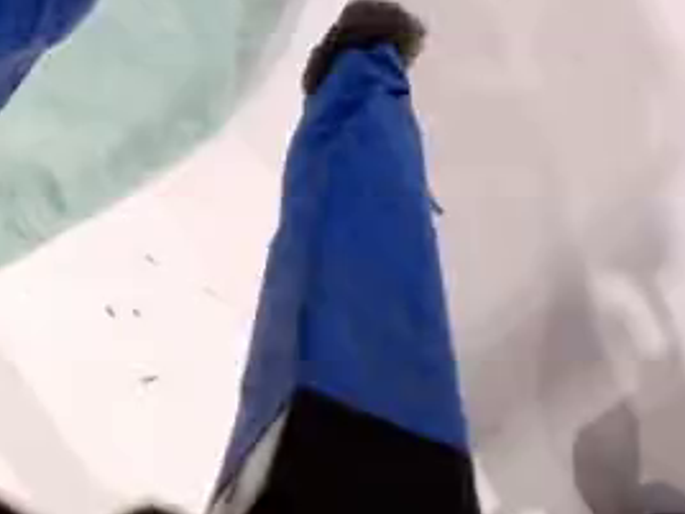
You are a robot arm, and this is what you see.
How much further from the lens than pixel (x=627, y=39) is pixel (x=665, y=349)? Roughly is fine. Use a full sentence.
=> How much farther pixel (x=665, y=349) is than pixel (x=627, y=39) from the camera: 4 cm.
How much further from the lens than pixel (x=584, y=282) is pixel (x=146, y=443)? Roughly is fine. Use a full sentence.
=> How much farther pixel (x=146, y=443) is than pixel (x=584, y=282) from the camera: 9 cm.
Work out how far pixel (x=630, y=272) is from the camera's viewpoint. Roughly is fine. Use a full sentence.
=> In this image, the depth of pixel (x=630, y=272) is roughly 29 cm.
